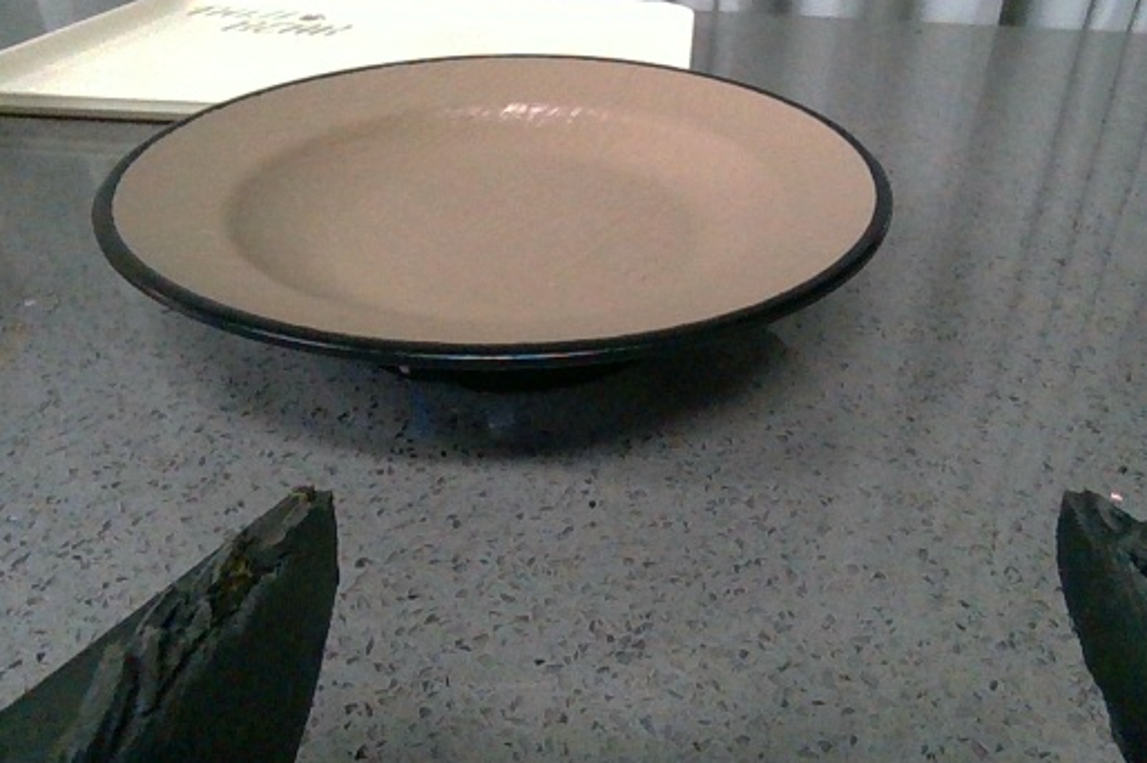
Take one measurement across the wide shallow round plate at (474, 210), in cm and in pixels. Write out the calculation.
Physical size ≈ 20.6 cm
Opposite edges: (94, 224), (888, 201)
Size in the image = √((888 − 94)² + (224 − 201)²) = 794 px
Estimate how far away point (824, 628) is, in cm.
17.7
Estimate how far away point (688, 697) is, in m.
0.16
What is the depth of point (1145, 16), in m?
0.65
